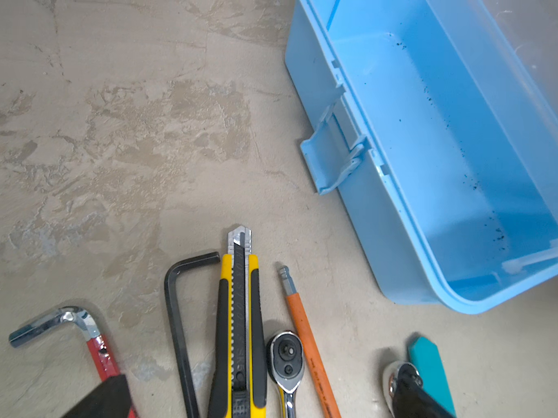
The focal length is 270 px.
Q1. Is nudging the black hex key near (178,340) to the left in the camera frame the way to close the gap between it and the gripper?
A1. no

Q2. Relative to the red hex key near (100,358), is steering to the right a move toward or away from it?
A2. away from

